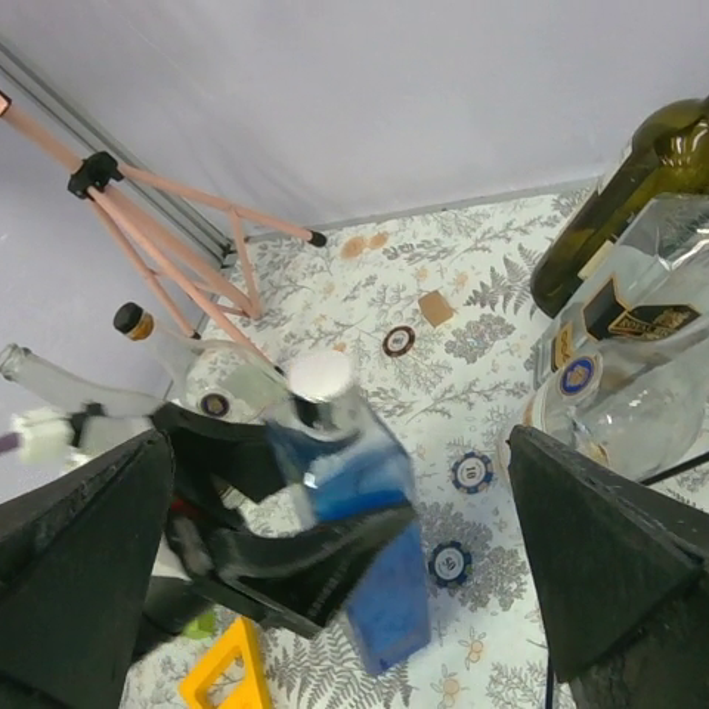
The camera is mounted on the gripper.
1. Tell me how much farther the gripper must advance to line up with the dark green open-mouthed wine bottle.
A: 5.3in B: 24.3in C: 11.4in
C
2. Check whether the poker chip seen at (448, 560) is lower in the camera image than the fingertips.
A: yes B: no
A
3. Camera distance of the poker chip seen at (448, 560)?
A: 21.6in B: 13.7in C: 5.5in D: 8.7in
A
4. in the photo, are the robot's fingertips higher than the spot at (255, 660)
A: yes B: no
A
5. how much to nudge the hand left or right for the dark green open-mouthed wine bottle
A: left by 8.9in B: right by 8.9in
B
